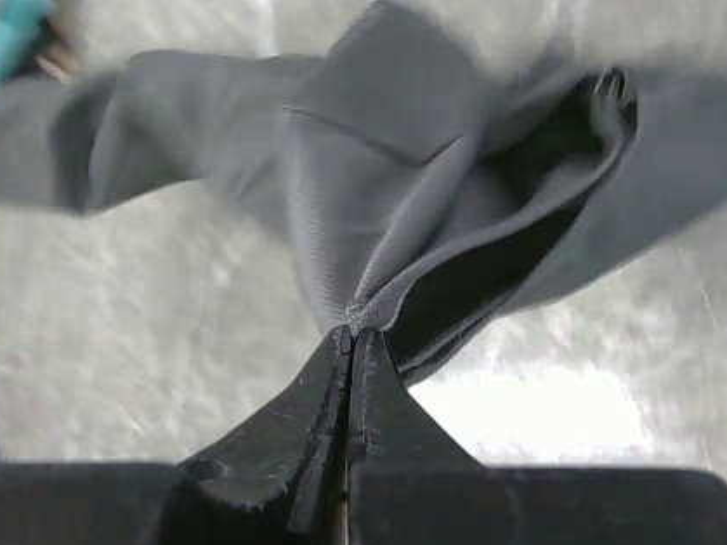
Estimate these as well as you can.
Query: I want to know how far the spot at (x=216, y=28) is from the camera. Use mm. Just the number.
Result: 587
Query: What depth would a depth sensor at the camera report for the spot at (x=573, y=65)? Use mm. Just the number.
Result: 425
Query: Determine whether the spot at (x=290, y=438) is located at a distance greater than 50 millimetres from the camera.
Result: Yep
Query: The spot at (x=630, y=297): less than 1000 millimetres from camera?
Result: Yep
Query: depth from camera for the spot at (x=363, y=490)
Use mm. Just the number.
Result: 33
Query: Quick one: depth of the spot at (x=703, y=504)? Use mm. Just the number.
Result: 32
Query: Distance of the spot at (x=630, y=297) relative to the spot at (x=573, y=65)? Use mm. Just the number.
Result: 151
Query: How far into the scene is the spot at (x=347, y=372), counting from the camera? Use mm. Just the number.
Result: 116
